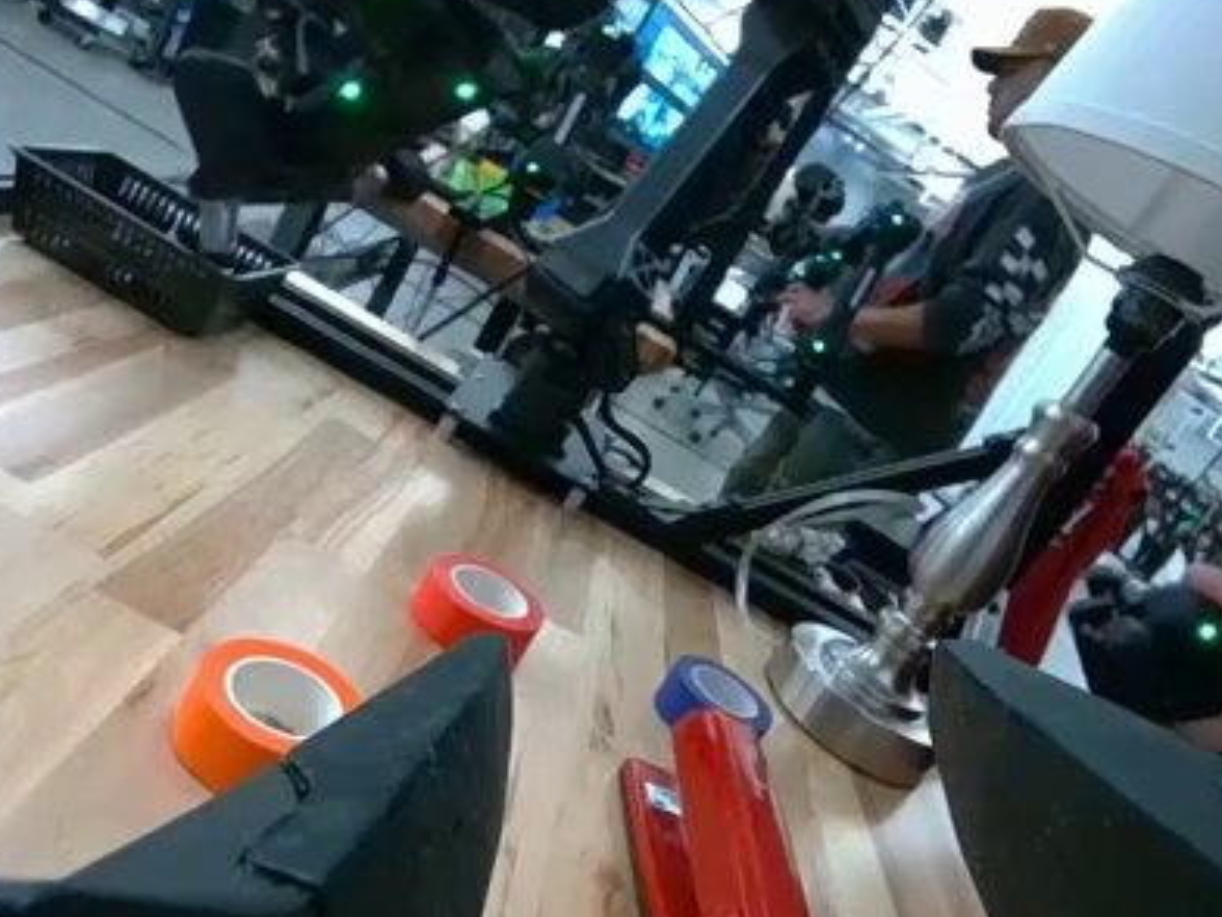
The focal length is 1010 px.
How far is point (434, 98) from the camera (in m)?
0.54
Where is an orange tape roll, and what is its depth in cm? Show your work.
Pixel: (269, 690)
Opposite edges: (175, 752), (313, 656)
Size in pixels = sqrt((313 - 175)^2 + (752 - 656)^2) = 168 px
Physical size: about 5.8 cm
Depth = focal length * physical size / size in pixels = 1010 * 5.8 / 168 = 34.9 cm
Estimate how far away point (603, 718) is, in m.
0.52
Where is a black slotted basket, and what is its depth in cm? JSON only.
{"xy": [98, 213], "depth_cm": 60.5}
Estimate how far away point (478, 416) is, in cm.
75.6
